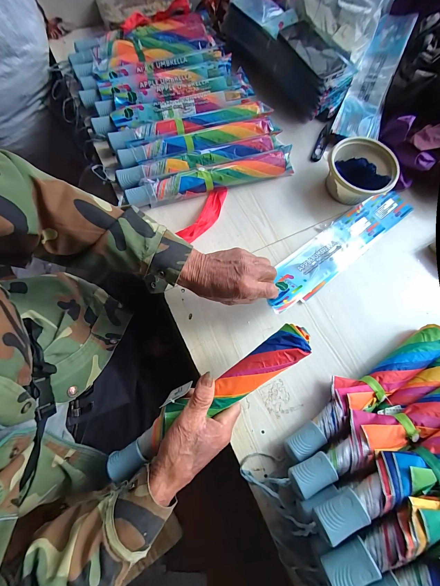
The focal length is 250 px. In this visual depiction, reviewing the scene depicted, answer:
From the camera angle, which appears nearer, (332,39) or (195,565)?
(332,39)

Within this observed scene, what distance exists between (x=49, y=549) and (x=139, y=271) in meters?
0.35

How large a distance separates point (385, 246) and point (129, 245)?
495 millimetres

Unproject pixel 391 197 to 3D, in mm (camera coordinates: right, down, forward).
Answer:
(378, -211, 547)

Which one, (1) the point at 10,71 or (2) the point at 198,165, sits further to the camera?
(1) the point at 10,71

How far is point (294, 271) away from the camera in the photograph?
0.46 metres

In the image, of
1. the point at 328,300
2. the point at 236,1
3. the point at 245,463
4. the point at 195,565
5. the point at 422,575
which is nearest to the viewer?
the point at 422,575

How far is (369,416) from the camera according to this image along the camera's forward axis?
37.0 cm

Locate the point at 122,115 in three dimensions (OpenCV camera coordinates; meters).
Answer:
(-0.205, -0.372, 0.519)

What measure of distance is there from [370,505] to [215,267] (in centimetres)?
35.0

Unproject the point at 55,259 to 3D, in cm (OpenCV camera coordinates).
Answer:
(-26.0, -5.3, 39.3)

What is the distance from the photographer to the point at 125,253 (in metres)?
0.35

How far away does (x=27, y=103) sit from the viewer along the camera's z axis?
2.037 feet

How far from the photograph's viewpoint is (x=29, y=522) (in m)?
0.37

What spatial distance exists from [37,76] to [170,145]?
416 millimetres

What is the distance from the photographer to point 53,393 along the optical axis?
1.161ft

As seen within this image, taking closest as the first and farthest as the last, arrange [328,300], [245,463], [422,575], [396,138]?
[422,575], [245,463], [328,300], [396,138]

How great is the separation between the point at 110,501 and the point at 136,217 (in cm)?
37.1

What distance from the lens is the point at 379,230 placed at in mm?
521

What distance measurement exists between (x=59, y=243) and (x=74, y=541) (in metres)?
0.36

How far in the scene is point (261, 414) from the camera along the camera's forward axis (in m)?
0.41

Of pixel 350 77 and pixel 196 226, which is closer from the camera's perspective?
pixel 196 226

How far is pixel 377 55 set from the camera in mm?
600
